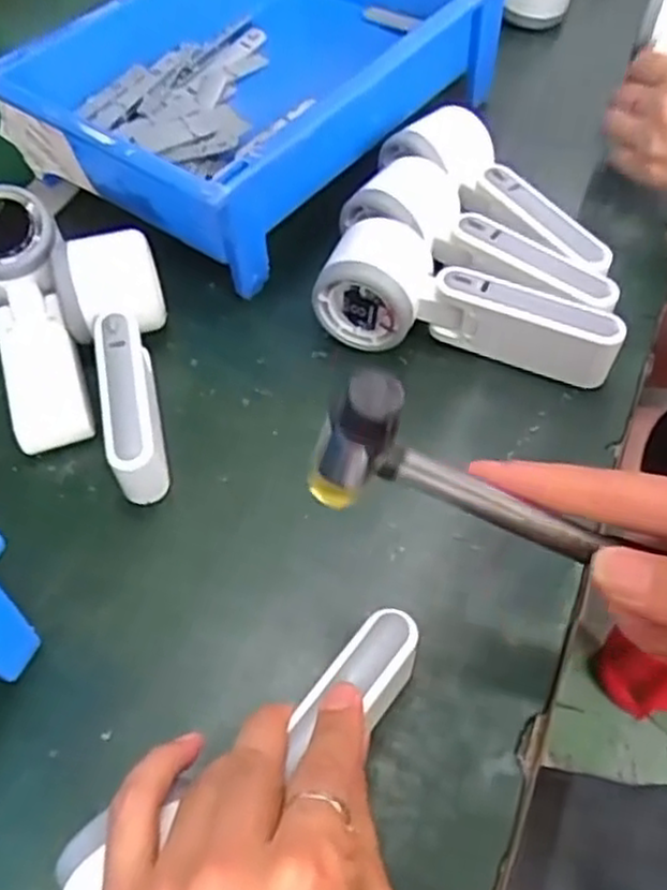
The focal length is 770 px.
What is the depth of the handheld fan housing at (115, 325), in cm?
42.5
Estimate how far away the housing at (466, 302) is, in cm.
43.5
